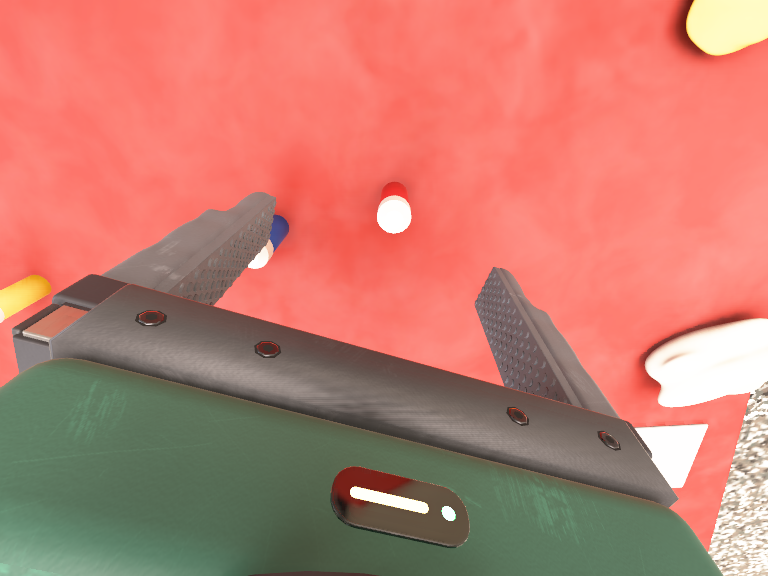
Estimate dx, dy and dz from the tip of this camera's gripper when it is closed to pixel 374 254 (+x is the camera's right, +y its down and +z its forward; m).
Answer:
(-0.006, -0.007, 0.084)

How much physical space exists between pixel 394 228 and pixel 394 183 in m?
0.051

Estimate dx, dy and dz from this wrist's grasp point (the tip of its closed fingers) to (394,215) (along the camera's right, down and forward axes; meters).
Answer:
(0.007, -0.022, 0.014)

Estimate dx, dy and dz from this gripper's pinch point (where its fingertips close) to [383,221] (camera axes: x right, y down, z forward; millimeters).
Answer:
(1, -19, 17)

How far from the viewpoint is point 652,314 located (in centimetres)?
28.6

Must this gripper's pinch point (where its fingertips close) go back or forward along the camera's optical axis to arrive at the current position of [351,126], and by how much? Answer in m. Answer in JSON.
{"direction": "forward", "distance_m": 0.045}

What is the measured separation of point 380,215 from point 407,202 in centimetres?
1.9

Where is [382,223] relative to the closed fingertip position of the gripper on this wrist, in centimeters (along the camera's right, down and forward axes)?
(0.0, -1.9, 1.9)

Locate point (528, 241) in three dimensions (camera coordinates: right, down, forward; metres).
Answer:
(0.102, -0.033, 0.261)

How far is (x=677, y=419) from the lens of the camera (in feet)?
1.104

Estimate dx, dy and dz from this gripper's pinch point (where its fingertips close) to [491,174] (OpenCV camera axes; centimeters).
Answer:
(7.1, -5.7, 5.6)

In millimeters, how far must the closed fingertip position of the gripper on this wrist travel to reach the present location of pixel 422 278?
98

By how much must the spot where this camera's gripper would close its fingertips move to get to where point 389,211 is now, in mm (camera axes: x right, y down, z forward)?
(4, -24, 13)

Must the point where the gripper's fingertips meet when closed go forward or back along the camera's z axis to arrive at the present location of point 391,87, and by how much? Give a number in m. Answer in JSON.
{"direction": "forward", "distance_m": 0.034}

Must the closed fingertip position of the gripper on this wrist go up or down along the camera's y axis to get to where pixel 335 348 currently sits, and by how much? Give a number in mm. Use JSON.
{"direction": "down", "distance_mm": 29}

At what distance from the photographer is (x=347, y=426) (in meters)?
0.059

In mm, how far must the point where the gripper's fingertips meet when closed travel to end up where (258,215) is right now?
62

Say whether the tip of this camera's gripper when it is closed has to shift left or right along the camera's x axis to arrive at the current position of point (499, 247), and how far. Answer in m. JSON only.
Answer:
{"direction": "right", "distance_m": 0.084}

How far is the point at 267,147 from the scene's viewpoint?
0.237 m

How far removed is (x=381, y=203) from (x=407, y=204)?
15 millimetres
